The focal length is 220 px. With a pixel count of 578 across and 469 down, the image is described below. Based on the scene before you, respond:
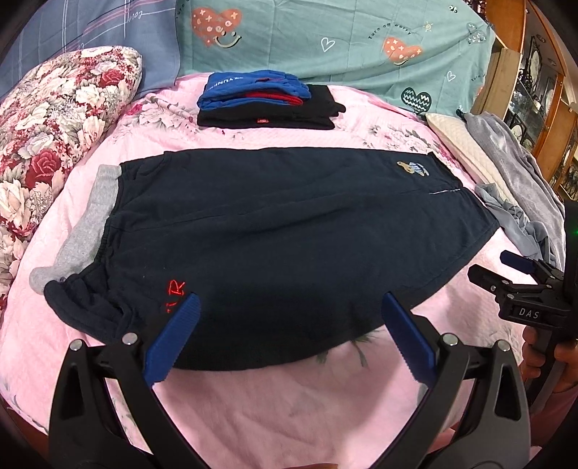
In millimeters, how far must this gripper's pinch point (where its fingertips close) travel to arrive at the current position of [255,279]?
51

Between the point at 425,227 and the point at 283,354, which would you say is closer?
the point at 283,354

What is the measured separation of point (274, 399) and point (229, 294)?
0.09 metres

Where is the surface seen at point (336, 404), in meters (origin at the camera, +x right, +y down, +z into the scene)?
(0.032, 0.118, 0.112)

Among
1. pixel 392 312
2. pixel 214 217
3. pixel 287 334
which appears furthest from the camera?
pixel 214 217

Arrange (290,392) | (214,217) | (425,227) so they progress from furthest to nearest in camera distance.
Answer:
(425,227) → (214,217) → (290,392)

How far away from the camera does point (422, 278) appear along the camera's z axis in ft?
0.66

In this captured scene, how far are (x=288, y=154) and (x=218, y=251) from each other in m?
0.21

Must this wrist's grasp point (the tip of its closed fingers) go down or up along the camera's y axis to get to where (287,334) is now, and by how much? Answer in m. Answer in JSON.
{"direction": "down", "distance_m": 0.040}

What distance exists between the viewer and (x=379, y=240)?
227 millimetres

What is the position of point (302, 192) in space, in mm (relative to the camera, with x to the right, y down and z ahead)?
(16, -41, 245)

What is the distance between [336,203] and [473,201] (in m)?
0.35

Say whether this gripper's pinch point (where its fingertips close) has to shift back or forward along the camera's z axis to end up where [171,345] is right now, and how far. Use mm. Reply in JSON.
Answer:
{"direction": "back", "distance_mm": 59}

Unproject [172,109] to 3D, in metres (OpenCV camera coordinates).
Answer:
(-0.251, -0.260, 0.382)

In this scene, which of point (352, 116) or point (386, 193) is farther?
point (352, 116)

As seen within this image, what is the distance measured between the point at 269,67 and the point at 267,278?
0.64 meters

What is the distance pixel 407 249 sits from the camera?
22.7cm

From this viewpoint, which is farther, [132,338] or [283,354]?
[283,354]

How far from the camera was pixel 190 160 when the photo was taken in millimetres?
273

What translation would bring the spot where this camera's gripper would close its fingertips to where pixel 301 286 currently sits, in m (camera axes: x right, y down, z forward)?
(0.010, 0.011, 0.045)

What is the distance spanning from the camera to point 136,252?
0.17 m

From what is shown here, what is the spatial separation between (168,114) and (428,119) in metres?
0.82

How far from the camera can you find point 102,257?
0.528 feet

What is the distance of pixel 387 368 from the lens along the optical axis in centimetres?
13.3

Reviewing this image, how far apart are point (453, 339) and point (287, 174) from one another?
0.877 ft

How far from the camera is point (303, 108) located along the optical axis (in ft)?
1.33

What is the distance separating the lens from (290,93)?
394 mm
